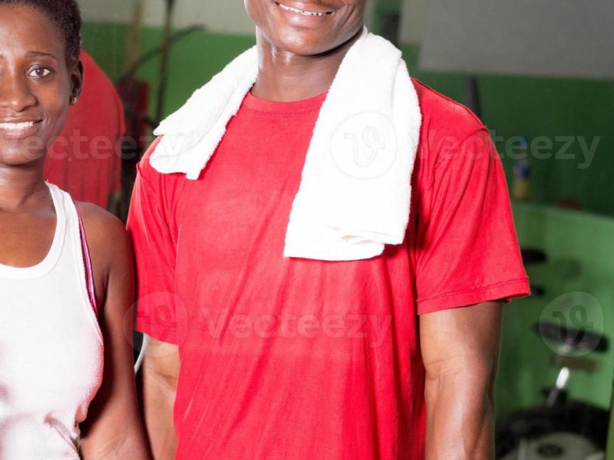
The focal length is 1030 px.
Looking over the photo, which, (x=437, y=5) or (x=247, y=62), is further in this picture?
(x=437, y=5)

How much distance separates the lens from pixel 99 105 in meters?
2.84

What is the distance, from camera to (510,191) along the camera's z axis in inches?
131

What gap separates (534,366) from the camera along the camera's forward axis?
10.8 feet

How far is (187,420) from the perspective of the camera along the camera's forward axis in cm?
181

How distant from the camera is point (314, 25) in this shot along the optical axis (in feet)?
5.72

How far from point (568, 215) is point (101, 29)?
5.04 ft

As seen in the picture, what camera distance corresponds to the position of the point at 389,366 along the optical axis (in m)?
1.75

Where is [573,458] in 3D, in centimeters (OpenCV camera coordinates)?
(82, 71, 334)

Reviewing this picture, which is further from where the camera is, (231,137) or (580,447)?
(580,447)

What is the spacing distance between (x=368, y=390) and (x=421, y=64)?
1598mm

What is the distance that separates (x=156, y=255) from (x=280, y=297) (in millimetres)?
296

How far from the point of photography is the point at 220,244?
1.78 meters

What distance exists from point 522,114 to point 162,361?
1.68 metres

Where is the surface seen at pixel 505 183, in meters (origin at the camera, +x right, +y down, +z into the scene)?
(0.33, -0.08, 1.75)

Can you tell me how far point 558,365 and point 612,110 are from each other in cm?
81

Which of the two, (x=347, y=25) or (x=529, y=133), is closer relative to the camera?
(x=347, y=25)

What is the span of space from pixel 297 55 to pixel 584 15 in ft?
5.58

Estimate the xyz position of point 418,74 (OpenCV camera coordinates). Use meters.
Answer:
(0.33, -0.47, 3.12)

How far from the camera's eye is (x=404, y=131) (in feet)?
5.61

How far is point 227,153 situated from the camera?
1821 millimetres
